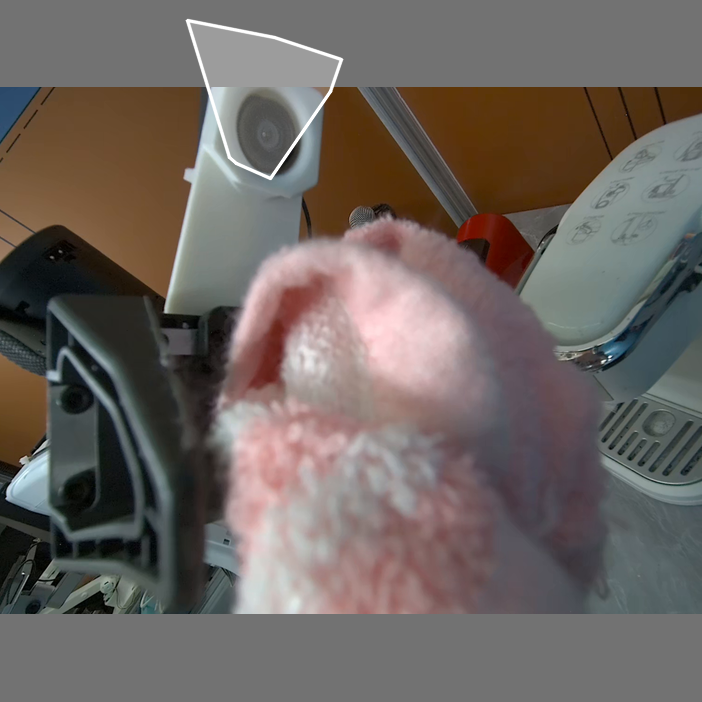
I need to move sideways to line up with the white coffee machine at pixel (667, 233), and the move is 18.6 centimeters right.
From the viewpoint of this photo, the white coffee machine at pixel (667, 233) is 18.4 centimeters away.
